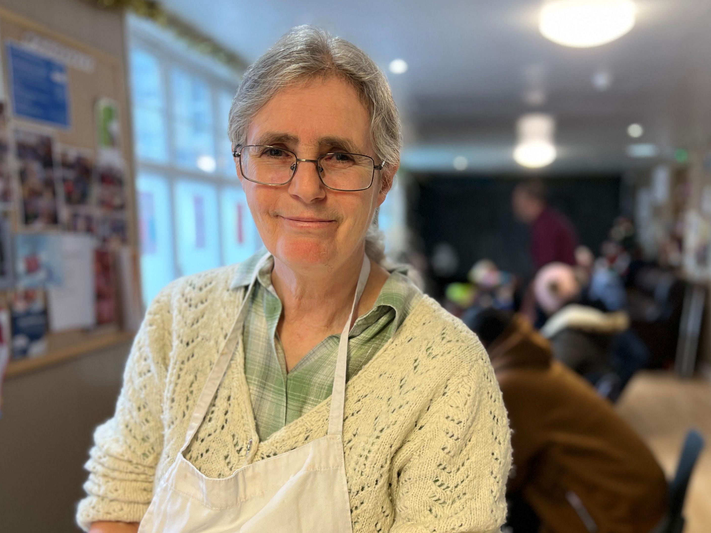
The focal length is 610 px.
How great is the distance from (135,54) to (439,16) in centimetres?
141

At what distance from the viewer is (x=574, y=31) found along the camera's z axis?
2.30 meters

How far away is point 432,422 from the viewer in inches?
33.4

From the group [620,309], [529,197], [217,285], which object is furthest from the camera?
[620,309]

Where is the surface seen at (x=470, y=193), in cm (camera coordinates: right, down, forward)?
(249, -158, 1301)

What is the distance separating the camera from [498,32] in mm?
2793

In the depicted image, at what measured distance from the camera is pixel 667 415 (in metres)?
4.81

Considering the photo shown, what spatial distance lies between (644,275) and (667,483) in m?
6.12

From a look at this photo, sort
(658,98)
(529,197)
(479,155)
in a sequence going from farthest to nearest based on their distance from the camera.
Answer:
(479,155) → (529,197) → (658,98)

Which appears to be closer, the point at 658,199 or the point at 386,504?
the point at 386,504

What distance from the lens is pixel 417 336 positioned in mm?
908

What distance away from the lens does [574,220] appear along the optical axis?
12569mm

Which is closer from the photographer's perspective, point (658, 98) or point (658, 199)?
point (658, 98)

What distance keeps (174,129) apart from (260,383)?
2535 mm

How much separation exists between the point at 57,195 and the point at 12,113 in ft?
1.01

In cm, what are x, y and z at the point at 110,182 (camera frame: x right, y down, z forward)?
(-94, -32, 239)

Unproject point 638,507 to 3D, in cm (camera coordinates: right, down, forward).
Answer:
(83, 71, 175)

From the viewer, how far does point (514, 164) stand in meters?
10.8

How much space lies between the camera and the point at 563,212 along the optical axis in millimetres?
12603

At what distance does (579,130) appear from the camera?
592 centimetres

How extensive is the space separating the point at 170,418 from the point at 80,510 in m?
0.23

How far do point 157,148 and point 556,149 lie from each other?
240 inches

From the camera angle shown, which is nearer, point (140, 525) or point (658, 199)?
point (140, 525)
